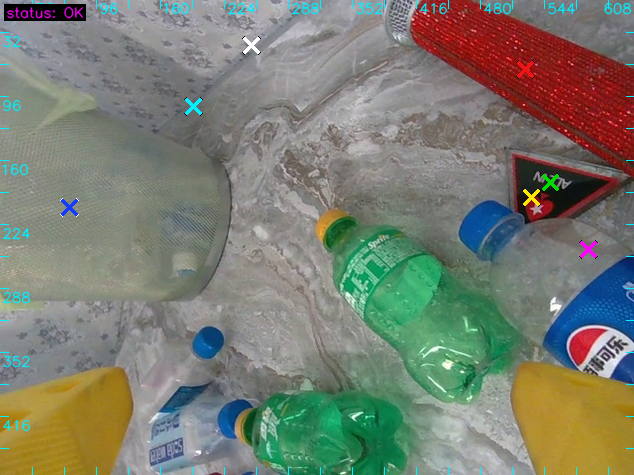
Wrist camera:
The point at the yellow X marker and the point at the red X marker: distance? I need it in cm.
7.1

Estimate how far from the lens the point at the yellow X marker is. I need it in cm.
22.5

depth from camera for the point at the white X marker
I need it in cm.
55.7

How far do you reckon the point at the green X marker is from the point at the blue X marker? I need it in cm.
39.6

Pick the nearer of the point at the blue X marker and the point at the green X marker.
point at the green X marker

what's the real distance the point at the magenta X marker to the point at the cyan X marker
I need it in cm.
63.5

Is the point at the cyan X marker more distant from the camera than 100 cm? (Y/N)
N

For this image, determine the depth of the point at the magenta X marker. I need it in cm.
16.3

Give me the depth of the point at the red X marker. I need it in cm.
21.0

